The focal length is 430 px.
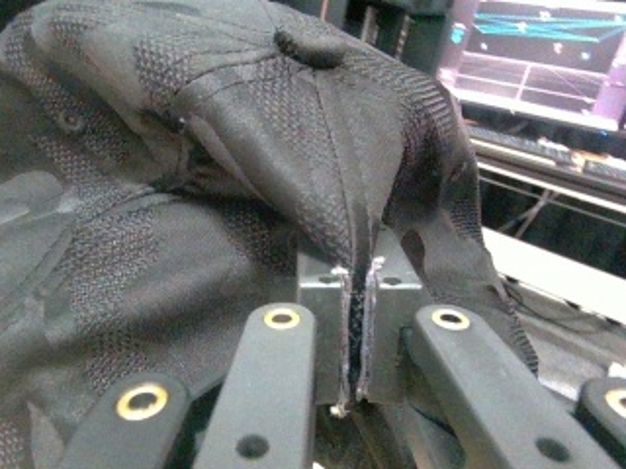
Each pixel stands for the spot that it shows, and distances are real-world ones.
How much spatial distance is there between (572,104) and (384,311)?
5.134ft

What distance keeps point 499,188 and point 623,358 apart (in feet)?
2.82

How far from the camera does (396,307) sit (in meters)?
0.08

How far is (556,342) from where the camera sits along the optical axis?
1.81 m

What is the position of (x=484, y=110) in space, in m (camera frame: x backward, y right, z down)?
(-1.511, 0.601, -0.438)

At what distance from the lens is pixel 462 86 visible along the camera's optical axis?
1.51 metres

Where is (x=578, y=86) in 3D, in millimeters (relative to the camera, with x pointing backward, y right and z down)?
(-1337, 821, -459)

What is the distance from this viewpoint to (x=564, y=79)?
4.426 feet

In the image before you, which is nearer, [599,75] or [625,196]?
[625,196]

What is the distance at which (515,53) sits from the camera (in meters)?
1.40

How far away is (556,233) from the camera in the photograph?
5.830 ft

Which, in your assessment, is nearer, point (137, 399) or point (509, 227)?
point (137, 399)

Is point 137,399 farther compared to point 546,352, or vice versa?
point 546,352

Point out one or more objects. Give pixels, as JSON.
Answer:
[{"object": "cap", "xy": [159, 196]}]

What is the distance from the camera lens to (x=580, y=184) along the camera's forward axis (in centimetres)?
99.7

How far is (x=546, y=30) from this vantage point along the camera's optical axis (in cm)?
133.3

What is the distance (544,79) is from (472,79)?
223mm
